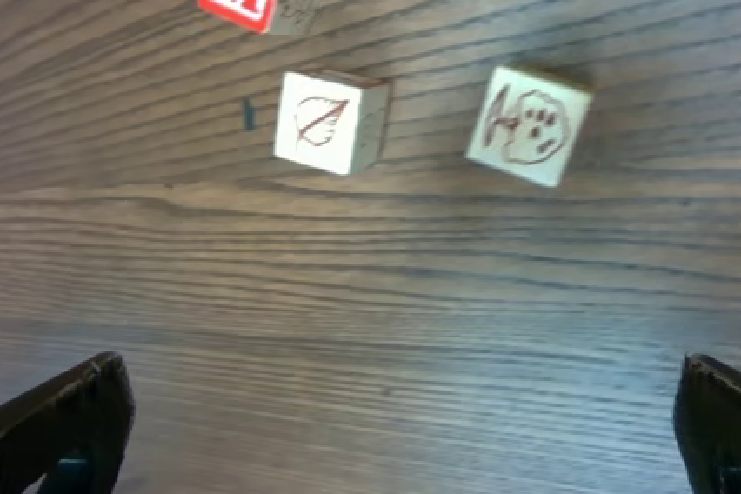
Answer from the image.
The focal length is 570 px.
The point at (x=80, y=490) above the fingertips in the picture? no
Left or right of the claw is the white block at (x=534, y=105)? right
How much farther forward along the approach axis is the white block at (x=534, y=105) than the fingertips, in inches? approx. 3.6 in
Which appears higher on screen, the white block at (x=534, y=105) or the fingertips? the white block at (x=534, y=105)
